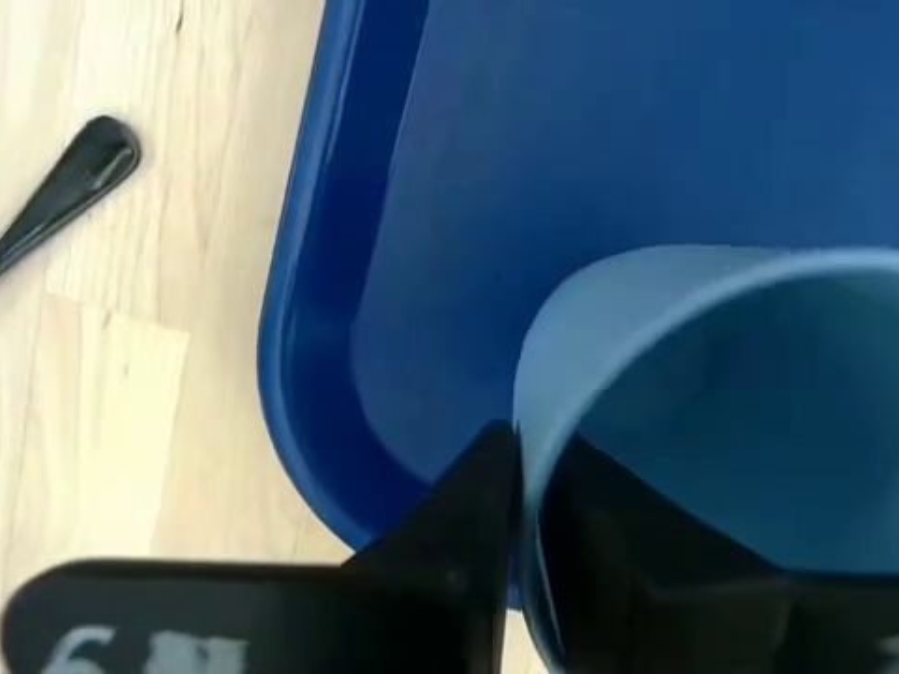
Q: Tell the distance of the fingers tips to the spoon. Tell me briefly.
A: I estimate 15.4 centimeters.
